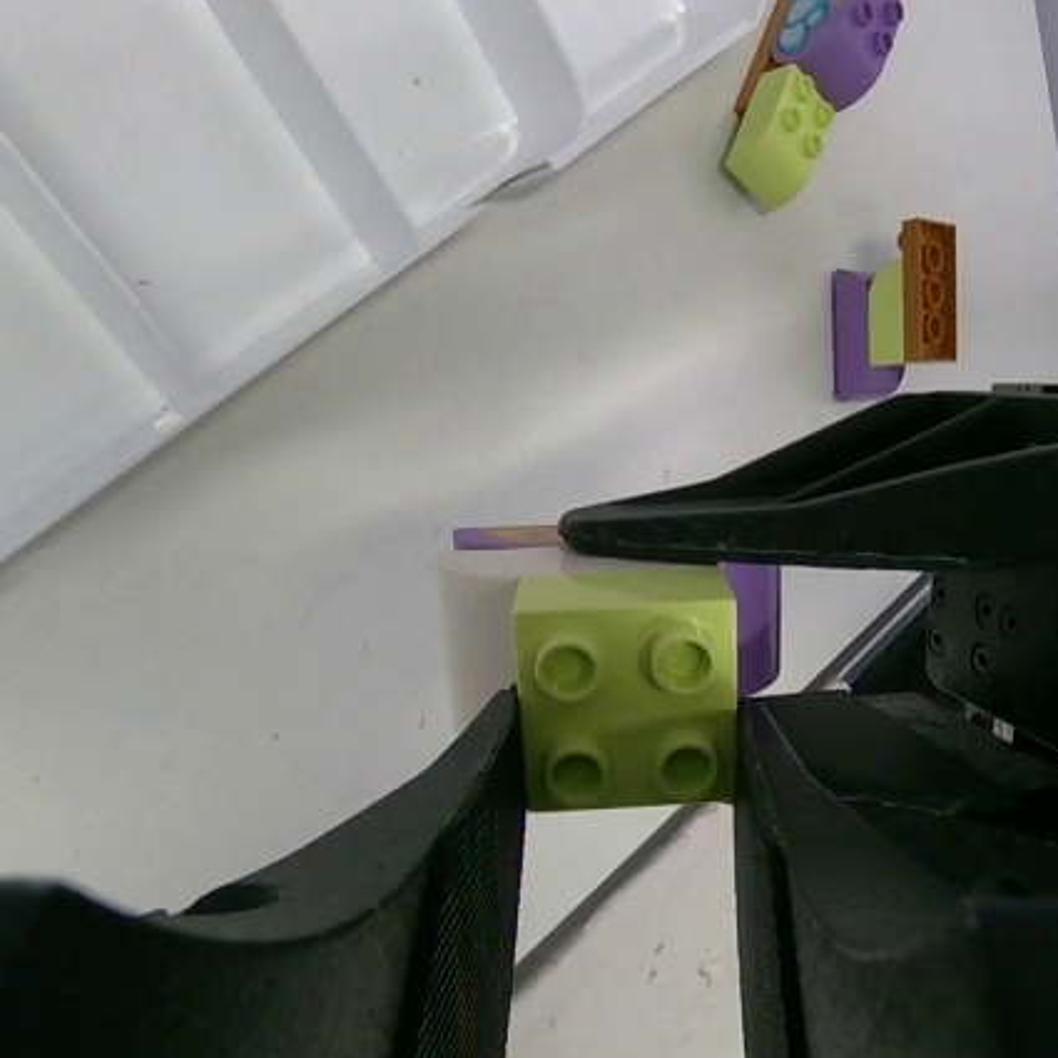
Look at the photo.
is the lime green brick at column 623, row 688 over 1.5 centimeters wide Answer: Yes
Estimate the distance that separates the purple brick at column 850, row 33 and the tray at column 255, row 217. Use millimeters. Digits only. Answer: 256
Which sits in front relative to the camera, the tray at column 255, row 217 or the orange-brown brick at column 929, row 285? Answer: tray
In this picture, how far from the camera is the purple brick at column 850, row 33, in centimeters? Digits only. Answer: 40
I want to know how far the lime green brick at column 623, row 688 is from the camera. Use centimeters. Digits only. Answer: 14
